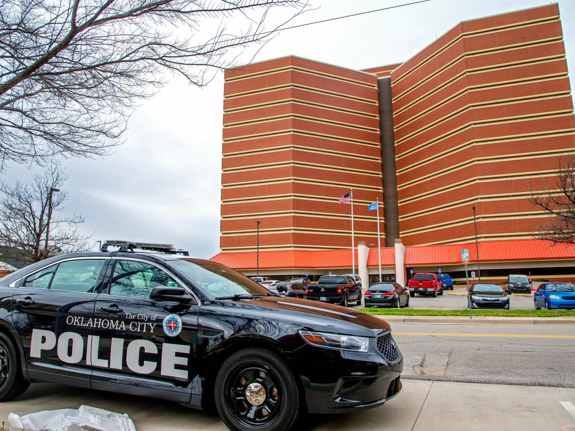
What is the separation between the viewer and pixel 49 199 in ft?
85.2

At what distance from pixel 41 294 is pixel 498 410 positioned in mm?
4922

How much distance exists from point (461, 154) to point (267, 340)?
56721 mm

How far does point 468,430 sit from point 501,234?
5194 cm

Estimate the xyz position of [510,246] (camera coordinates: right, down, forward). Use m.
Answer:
(25.21, 3.50, 48.50)

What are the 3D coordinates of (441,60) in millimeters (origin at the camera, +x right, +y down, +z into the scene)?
(21374, -21528, 59228)

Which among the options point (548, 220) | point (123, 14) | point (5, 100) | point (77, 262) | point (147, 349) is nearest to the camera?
point (147, 349)

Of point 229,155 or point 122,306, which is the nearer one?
point 122,306

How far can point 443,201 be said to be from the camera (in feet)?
187

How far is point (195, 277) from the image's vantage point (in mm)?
4308

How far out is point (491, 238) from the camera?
5049 centimetres

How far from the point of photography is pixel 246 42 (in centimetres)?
622

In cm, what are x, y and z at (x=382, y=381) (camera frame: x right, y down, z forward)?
(78, 138, 354)

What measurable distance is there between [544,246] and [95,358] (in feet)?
170

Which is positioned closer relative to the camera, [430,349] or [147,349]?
[147,349]

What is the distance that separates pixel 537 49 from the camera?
173 ft

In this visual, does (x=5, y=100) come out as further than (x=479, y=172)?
No

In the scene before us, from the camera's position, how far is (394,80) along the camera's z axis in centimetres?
6971

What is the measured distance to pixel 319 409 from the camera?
3.38 m

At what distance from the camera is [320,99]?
63.9 meters

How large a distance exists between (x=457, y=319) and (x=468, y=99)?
47.2 meters

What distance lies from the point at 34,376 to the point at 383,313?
1401 cm

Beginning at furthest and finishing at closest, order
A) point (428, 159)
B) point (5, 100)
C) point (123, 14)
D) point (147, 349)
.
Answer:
point (428, 159)
point (5, 100)
point (123, 14)
point (147, 349)
